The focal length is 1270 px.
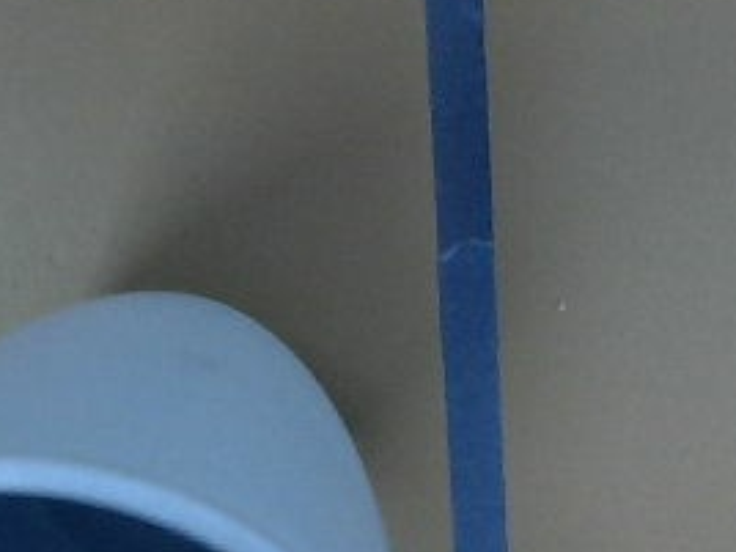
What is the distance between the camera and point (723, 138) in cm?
21.9

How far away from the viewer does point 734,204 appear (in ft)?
0.730

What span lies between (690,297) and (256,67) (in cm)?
8.6

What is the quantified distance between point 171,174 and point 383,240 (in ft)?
0.125

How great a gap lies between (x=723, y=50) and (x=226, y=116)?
0.085m

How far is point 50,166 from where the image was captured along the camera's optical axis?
213 mm

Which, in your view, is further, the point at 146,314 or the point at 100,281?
the point at 100,281

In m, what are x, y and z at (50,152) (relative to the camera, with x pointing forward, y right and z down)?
(0.213, -0.054, -0.021)

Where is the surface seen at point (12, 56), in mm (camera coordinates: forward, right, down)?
(208, -60, -37)

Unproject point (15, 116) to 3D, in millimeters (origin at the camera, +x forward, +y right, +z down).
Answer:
(211, -60, -27)

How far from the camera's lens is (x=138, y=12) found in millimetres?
208

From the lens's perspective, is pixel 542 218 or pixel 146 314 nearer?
pixel 146 314

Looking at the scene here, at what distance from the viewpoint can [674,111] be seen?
8.57 inches

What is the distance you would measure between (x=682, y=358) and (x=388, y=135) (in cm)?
6.6

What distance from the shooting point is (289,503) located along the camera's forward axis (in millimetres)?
137

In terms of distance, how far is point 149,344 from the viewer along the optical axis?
175mm

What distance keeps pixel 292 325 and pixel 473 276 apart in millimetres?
33

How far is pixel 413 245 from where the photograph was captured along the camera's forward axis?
221 mm

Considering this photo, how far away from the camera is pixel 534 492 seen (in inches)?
9.19
